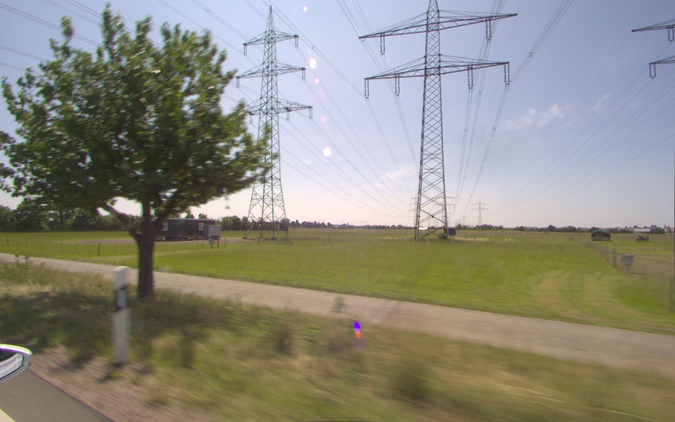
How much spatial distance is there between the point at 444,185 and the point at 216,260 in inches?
1551

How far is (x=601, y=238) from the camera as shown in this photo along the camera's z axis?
246ft

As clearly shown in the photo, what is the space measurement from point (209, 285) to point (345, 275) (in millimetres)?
5951

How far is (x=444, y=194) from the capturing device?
173ft

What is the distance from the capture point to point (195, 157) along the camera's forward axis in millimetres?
7205

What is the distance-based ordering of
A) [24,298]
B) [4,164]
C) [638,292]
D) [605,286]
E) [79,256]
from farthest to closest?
[79,256] → [605,286] → [638,292] → [4,164] → [24,298]

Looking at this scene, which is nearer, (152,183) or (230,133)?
(152,183)

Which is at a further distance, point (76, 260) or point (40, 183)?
point (76, 260)

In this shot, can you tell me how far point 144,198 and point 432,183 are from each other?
50.3 meters

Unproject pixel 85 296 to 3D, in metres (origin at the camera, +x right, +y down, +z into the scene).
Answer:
(-5.25, 1.59, 7.18)

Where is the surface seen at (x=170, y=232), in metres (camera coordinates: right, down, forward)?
(-26.50, 2.36, 54.56)

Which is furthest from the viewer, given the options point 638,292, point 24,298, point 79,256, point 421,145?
point 421,145

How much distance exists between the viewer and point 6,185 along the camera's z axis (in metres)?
7.53

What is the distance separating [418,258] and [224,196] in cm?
1889

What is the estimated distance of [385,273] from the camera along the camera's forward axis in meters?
16.7

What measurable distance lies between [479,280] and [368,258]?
370 inches

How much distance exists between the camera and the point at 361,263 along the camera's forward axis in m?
20.5

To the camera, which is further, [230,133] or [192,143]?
[230,133]

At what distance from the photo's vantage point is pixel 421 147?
5439 centimetres

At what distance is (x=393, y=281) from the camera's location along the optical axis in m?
14.3

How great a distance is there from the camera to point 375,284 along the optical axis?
13839mm

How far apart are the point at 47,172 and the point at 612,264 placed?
27546 mm

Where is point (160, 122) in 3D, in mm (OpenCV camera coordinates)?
(-3474, -1776, 6740)
